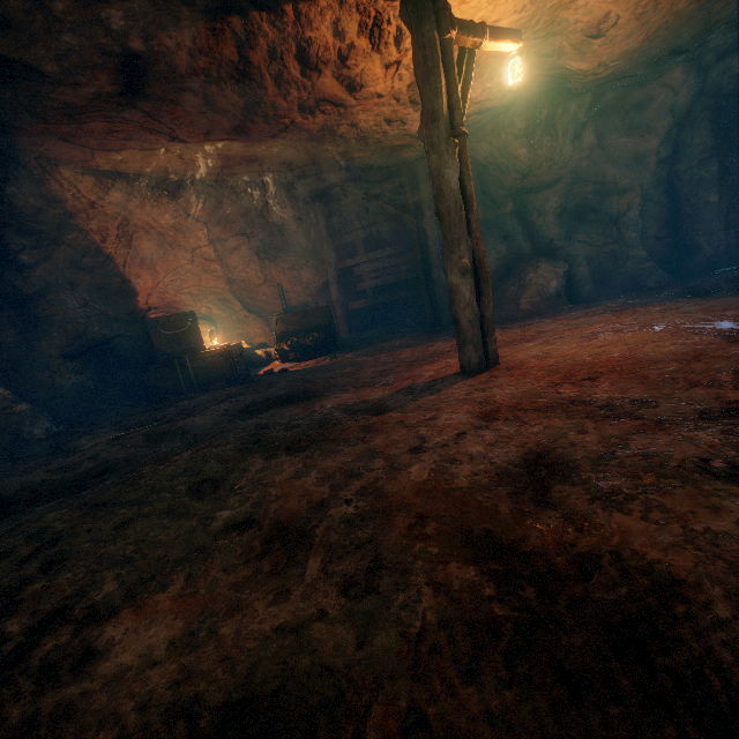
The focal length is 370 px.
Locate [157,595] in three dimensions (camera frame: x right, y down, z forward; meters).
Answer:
(-1.01, 1.08, 1.77)

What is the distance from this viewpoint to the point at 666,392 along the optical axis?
9.89 ft

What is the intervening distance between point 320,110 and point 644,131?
29.2 feet

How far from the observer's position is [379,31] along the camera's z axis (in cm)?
531

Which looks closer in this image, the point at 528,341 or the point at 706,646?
the point at 706,646

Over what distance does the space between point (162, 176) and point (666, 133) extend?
1341cm

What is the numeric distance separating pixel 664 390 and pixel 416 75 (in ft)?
13.9

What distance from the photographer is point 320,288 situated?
13.0 metres

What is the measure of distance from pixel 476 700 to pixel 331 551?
0.87 metres

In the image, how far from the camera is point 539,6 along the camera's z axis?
5.67 m

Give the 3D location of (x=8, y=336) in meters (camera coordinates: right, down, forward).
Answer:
(-7.56, -0.69, 7.74)

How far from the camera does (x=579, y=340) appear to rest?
207 inches

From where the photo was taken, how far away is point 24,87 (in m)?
4.71

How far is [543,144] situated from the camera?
8.74 meters

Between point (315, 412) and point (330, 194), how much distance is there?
9.29 metres

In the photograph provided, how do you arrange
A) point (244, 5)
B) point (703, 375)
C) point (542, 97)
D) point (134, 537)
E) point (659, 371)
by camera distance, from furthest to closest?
point (542, 97) > point (244, 5) > point (659, 371) > point (703, 375) > point (134, 537)

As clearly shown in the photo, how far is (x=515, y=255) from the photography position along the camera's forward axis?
10.8m

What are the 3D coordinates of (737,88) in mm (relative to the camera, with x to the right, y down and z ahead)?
(9292, -7104, 9336)

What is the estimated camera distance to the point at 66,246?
8.73 metres

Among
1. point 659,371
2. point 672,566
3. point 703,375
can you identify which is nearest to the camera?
point 672,566

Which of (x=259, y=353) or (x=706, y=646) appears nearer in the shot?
(x=706, y=646)

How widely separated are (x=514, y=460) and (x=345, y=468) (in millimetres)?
1142

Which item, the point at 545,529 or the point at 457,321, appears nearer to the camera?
the point at 545,529
